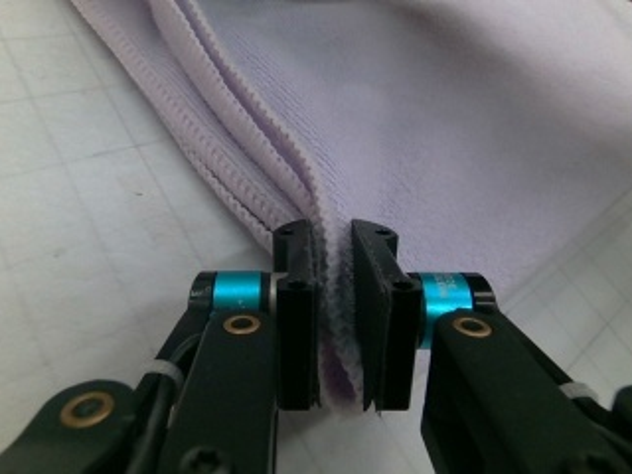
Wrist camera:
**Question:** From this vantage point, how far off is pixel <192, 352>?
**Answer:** Somewhere near 0.069 m.

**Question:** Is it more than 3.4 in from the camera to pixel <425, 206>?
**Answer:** yes

